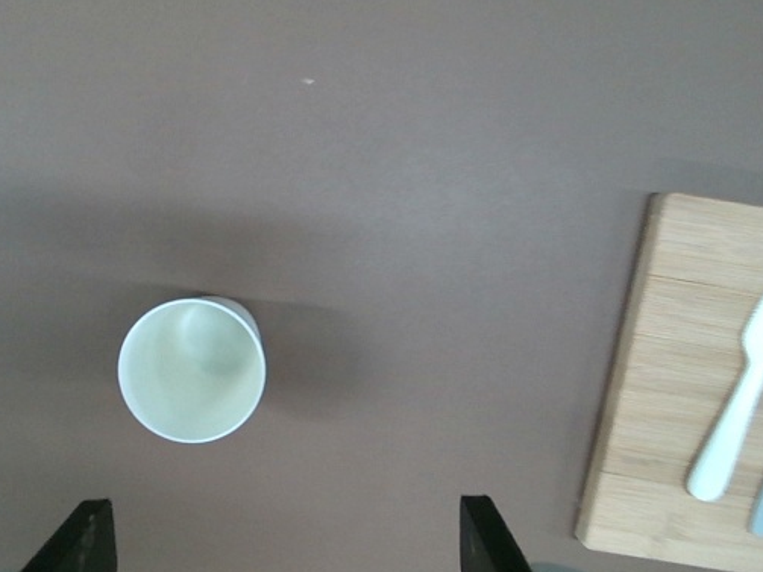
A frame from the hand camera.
Q: left or right of the gripper, the white cup? Format: JSON
A: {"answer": "left"}
Q: how far is the white cup in front of gripper along the direction its pointing
Answer in m. Format: JSON
A: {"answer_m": 0.22}
